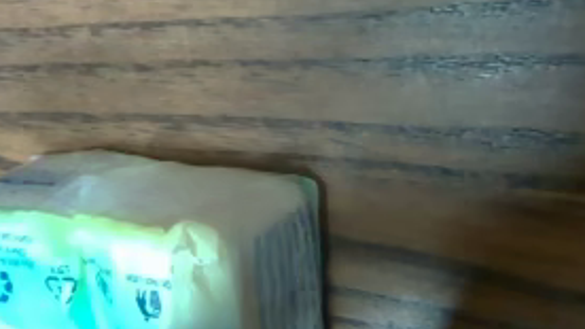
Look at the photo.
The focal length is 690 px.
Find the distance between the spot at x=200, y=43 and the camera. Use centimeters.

10.0 centimeters

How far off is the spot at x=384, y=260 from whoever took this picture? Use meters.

0.098 meters

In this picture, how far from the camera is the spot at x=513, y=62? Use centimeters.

8.4 centimeters

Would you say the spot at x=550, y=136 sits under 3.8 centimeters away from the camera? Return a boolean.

false

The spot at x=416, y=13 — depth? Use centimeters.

8.7 centimeters

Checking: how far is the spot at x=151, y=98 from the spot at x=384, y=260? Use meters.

0.043 meters

